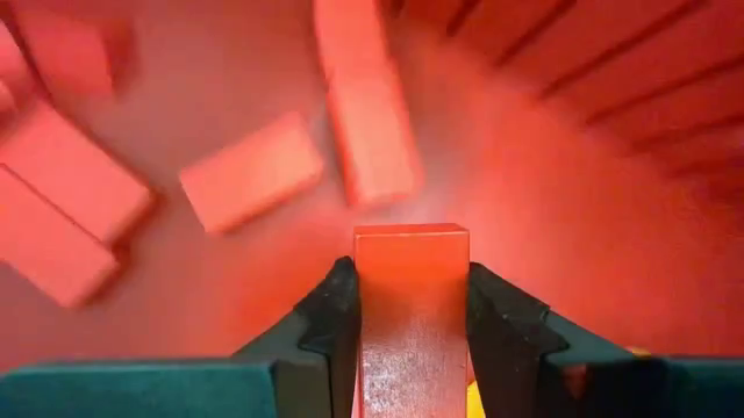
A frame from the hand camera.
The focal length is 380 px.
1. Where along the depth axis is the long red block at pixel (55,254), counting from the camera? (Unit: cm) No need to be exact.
16 cm from the camera.
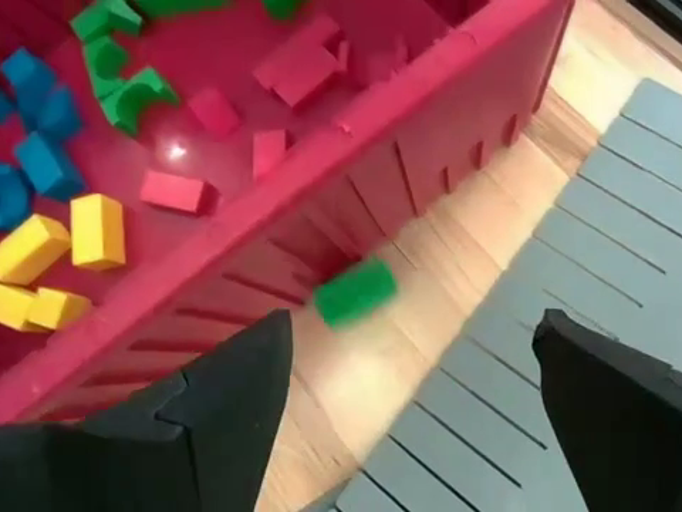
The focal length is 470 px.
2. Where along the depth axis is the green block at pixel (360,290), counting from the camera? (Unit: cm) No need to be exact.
36 cm from the camera.
